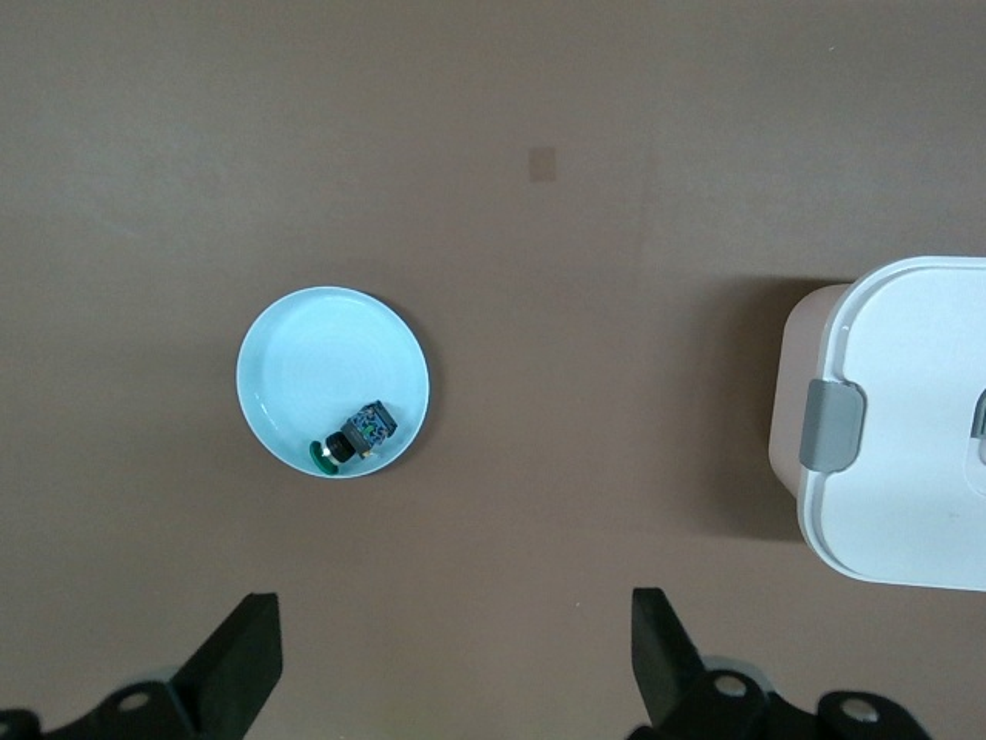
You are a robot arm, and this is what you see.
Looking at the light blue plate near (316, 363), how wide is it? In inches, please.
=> About 7.3 in.
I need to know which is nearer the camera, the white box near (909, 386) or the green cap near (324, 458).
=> The white box.
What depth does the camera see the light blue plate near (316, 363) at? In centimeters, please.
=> About 57.5 cm.
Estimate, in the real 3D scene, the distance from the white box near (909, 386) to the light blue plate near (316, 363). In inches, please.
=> About 19.2 in.
